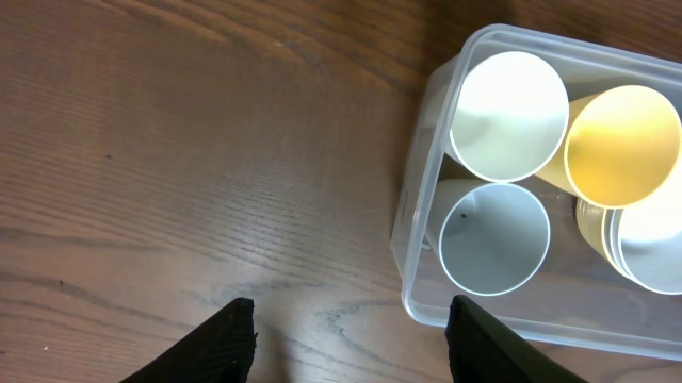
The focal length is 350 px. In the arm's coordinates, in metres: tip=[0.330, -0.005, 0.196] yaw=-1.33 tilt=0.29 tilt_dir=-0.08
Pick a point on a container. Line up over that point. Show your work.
Container: pixel (579, 306)
Where the gripper would land: (320, 186)
Error right in the image ≈ 0.258 m
Error up in the image ≈ -0.124 m
Image right, in the arm's axes = (cos(yaw), sin(yaw)) = (cos(-1.33), sin(-1.33)) = (0.238, -0.971)
Image up, in the arm's axes = (-sin(yaw), cos(yaw)) = (0.971, 0.238)
Move = error right × image right + error up × image up = 0.258 × (0.238, -0.971) + (-0.124) × (0.971, 0.238) = (-0.059, -0.280) m
Target = tip + move = (0.330, -0.005) + (-0.059, -0.280) = (0.271, -0.285) m
Length of the move = √((-0.059)² + (-0.280)²) = 0.286 m
Lined up before the move (within 0.02 m)? 0.286 ≥ 0.02, so no
